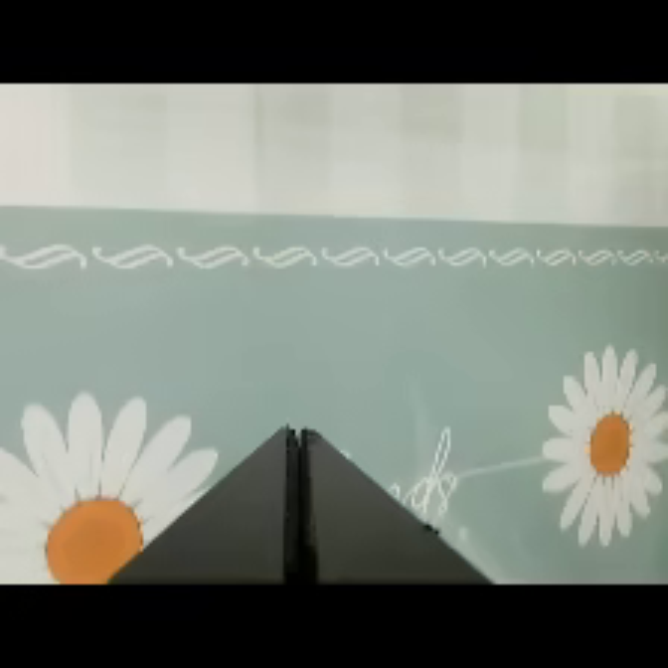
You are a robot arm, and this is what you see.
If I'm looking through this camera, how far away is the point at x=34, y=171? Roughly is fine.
It's 27 cm away.
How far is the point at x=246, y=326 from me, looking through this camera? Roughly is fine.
About 32 cm.
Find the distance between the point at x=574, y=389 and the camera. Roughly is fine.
Around 42 cm.
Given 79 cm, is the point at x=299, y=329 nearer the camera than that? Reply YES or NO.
YES
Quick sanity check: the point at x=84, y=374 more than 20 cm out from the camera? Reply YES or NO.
YES
